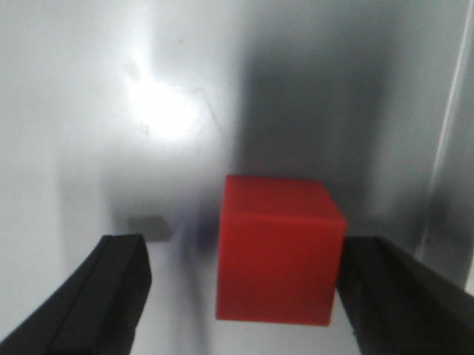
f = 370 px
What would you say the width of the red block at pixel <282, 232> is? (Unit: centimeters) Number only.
3.4
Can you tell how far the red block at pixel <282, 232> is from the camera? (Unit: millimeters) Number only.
103
